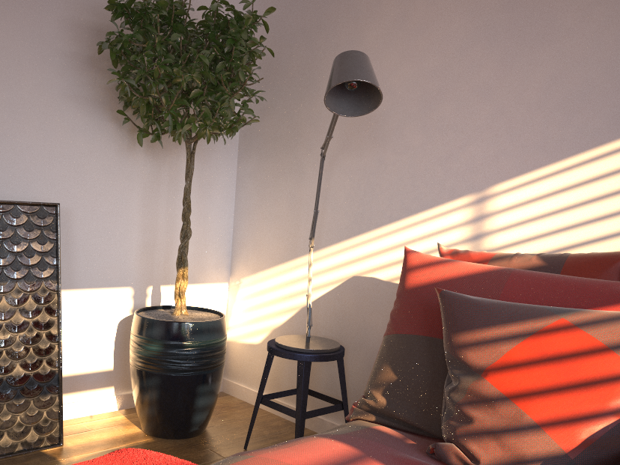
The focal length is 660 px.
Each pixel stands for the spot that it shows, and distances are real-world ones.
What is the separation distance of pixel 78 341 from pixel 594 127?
2.34 m

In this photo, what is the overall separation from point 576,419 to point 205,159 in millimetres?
2448

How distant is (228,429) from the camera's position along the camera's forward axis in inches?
121

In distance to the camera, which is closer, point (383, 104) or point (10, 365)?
point (10, 365)

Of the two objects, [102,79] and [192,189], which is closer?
[102,79]

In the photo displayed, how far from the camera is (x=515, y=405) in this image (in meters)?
1.49

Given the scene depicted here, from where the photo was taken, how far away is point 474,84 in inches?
102

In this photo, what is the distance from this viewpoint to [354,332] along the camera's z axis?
3.00 metres

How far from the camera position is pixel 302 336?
2.93m

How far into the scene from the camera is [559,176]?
2350 millimetres

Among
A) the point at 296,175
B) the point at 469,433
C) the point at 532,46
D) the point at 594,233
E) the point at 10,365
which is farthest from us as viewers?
the point at 296,175

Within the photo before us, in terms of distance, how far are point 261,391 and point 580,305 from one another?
4.78 ft

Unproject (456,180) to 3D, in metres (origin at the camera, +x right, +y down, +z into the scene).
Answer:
(0.57, -0.20, 2.64)

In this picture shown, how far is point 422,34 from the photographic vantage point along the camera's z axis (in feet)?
9.10

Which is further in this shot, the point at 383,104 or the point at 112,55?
the point at 383,104

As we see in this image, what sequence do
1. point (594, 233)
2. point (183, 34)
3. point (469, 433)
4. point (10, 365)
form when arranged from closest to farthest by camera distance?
1. point (469, 433)
2. point (594, 233)
3. point (10, 365)
4. point (183, 34)

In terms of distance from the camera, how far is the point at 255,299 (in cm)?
350

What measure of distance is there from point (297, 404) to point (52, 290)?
1.13m

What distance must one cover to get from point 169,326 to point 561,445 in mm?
1792

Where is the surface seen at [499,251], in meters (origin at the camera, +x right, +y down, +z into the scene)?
(0.71, 0.07, 2.51)

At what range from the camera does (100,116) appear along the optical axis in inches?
120

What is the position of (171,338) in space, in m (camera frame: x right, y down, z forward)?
(-0.59, 0.45, 2.80)

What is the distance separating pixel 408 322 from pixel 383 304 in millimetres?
931
